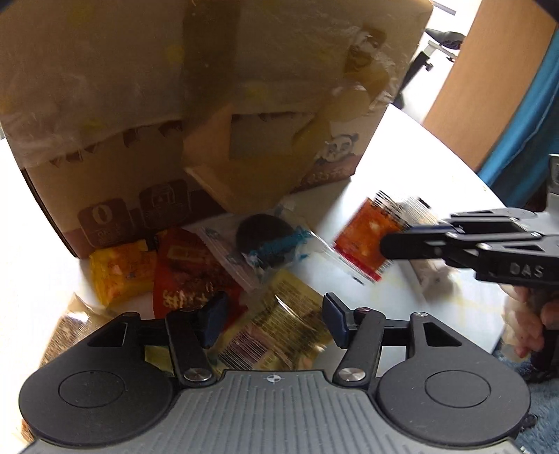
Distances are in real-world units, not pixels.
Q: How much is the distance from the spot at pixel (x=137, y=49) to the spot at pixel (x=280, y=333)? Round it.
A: It comes to 17 cm.
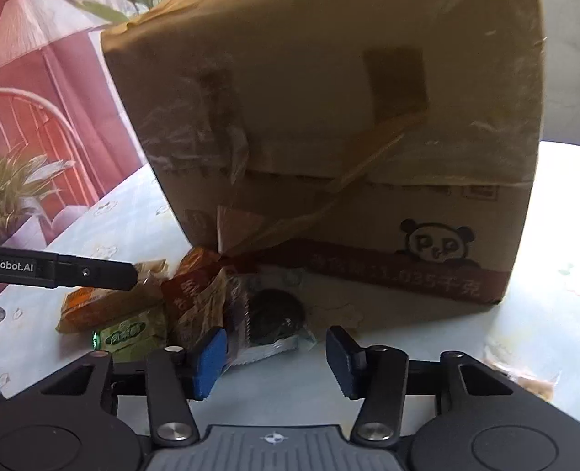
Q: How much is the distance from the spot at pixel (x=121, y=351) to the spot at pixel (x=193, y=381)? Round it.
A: It comes to 18 cm.
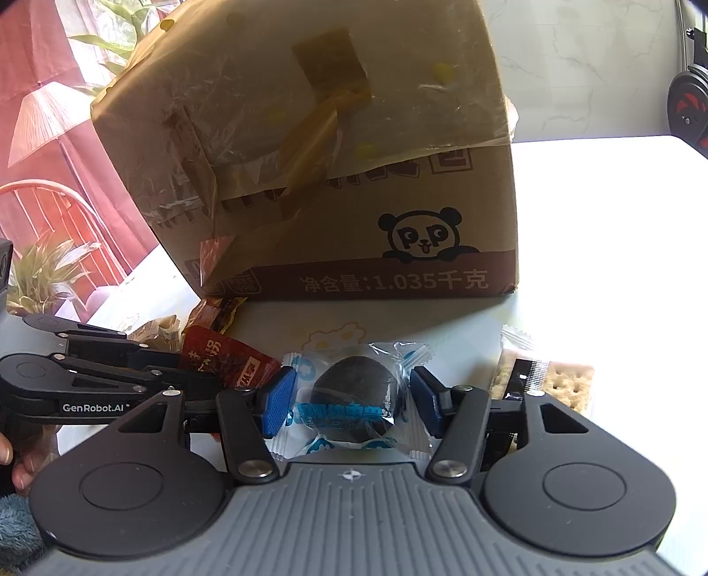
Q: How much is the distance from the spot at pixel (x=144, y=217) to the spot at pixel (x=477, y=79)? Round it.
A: It comes to 28 cm.
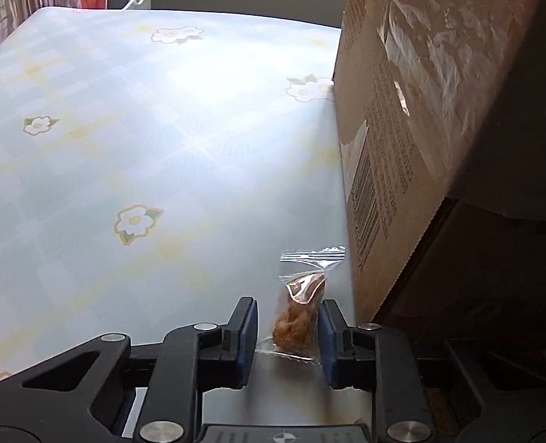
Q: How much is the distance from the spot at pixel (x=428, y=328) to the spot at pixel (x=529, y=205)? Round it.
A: It comes to 7 cm.
